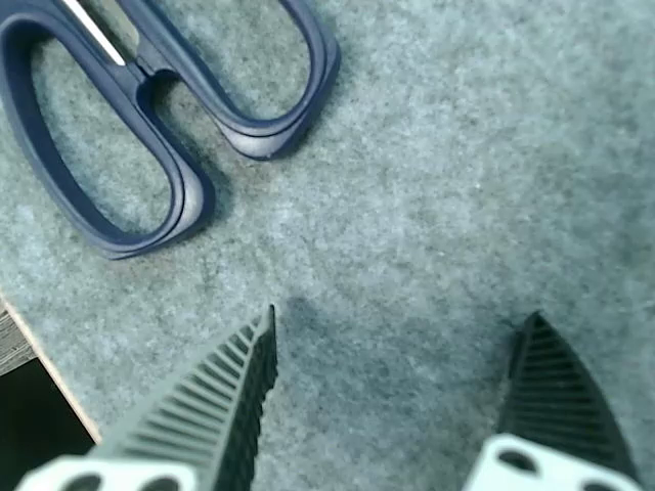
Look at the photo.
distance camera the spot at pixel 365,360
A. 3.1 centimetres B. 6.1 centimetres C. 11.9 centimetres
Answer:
C
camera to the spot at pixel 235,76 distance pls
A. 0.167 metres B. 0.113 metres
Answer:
B
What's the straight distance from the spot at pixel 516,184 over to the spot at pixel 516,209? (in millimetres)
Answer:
6 millimetres.
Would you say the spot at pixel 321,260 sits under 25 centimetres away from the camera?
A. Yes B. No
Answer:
A
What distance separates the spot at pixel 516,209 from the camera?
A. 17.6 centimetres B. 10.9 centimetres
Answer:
B
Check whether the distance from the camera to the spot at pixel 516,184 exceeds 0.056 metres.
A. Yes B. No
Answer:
A
